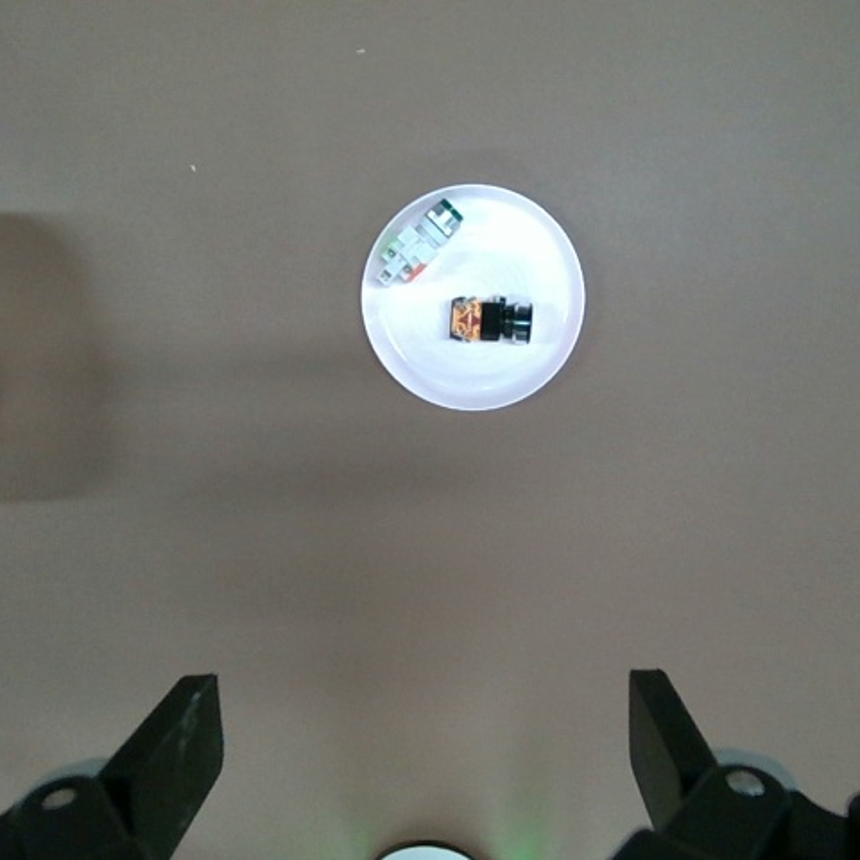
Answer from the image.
fingertips to the switch along approach axis: 16.3 inches
fingertip approach distance the plate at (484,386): 17.6 inches
left or right from the fingertips to the plate: right
